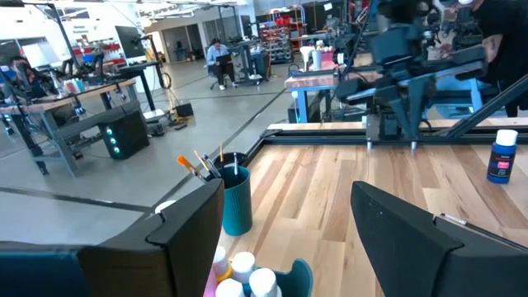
1. Tell me the sideways distance I'd have to cover to line up with the teal cup. Reply in plain English.
Lining my fingers up with the teal cup takes a sideways move of 0.061 m to the left.
2. Would a 0.41 m advance of the TCP along its approach vector fall short of the teal cup?
no
3. Along the gripper frame's vertical axis, how far is the teal cup from where the gripper points? Reply in plain English.
The vertical component of the teal cup's offset from the gripper axis, in the wrist image, is 0.222 m down.
